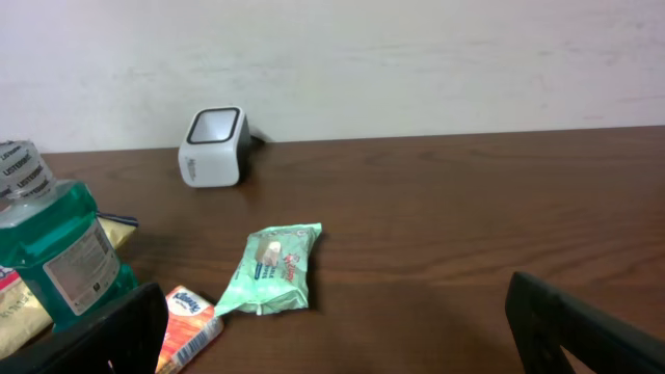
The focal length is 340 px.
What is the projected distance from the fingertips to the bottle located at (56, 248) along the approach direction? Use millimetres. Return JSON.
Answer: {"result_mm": 129}
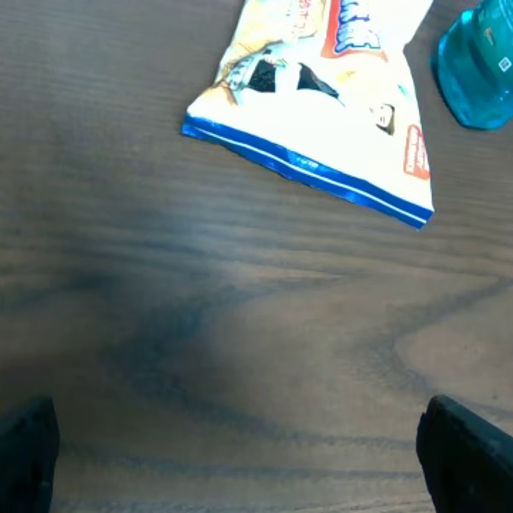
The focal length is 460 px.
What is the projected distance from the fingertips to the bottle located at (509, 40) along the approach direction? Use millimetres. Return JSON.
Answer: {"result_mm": 217}
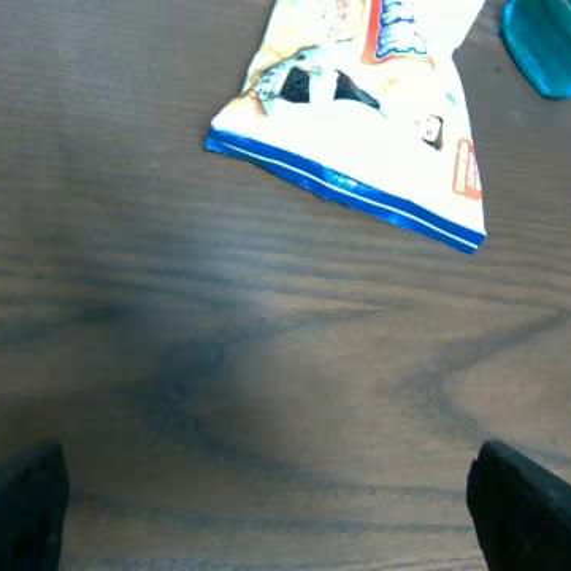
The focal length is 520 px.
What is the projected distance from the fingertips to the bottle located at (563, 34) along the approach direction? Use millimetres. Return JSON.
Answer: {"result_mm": 268}
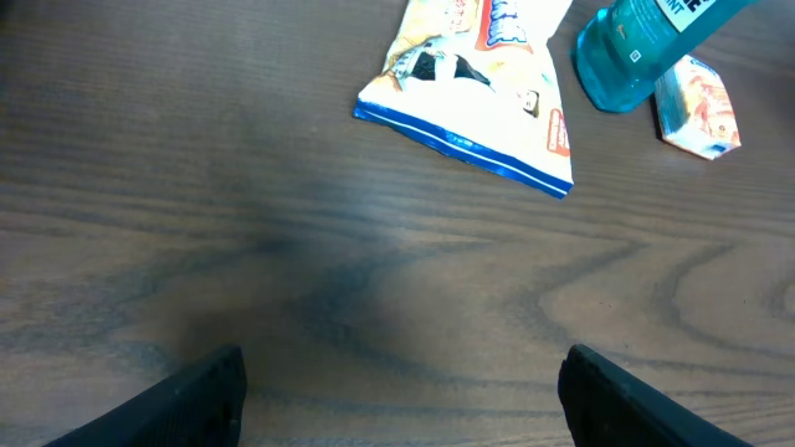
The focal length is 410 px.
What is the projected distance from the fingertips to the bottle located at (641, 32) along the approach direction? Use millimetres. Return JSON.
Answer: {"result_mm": 215}
